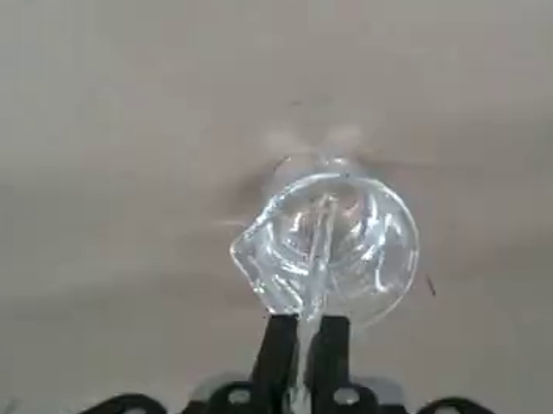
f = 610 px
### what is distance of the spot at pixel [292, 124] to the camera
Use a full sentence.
The camera's distance to the spot at pixel [292, 124] comes out to 272 mm.

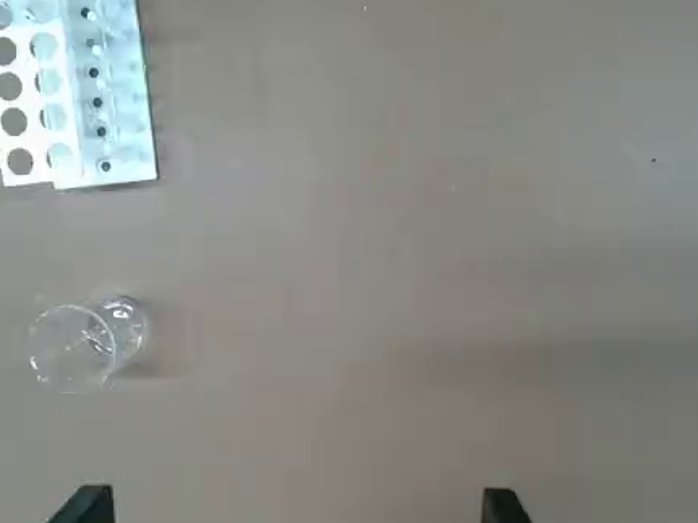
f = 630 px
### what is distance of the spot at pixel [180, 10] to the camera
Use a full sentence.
The camera's distance to the spot at pixel [180, 10] comes out to 601 mm.

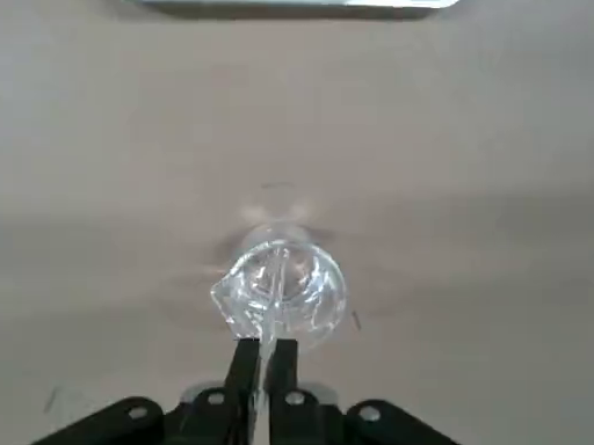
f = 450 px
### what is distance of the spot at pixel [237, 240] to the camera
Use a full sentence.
The camera's distance to the spot at pixel [237, 240] comes out to 283 mm.

